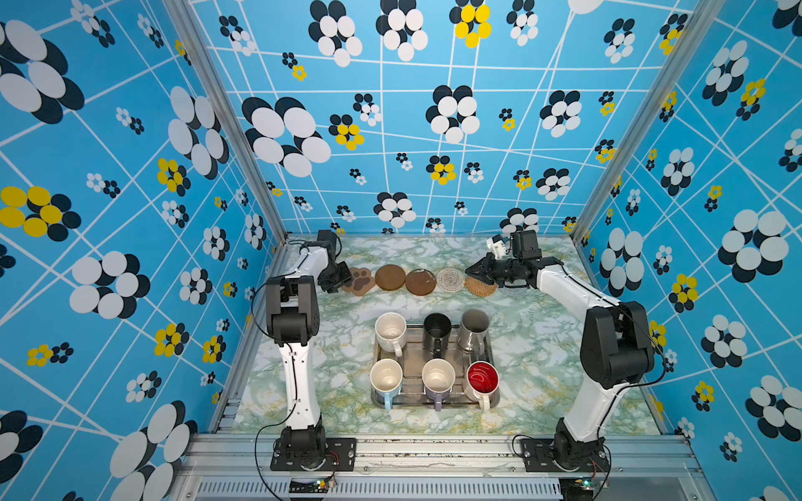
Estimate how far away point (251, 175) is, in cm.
101.6
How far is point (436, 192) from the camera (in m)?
1.123
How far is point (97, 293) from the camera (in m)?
0.544
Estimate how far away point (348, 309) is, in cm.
102.1
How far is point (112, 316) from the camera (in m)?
0.578
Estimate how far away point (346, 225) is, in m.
1.239
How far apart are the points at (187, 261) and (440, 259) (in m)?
0.773
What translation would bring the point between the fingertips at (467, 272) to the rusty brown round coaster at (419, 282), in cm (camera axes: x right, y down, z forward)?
-14.0, 4.0, 15.7
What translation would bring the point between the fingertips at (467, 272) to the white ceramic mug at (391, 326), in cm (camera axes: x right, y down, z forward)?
-22.9, 16.7, 1.1
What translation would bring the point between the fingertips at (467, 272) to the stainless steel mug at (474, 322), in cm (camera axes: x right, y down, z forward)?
1.2, 14.4, -4.8
